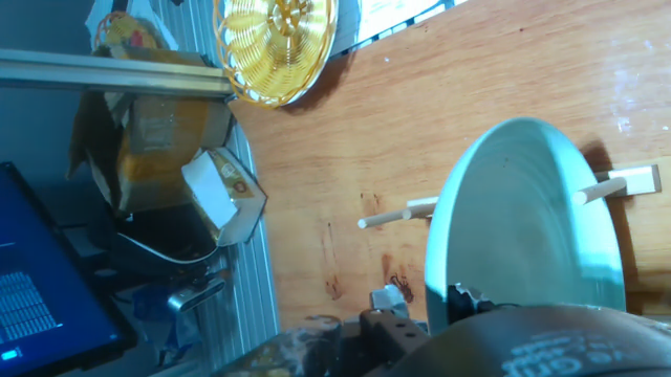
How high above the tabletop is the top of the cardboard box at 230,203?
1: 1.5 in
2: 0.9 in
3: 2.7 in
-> 3
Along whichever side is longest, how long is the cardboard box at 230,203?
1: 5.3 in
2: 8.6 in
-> 1
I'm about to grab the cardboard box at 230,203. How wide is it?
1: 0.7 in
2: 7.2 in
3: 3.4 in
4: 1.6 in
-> 3
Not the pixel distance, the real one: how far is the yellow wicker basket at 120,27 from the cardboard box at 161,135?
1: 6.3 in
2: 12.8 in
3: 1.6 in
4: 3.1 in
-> 2
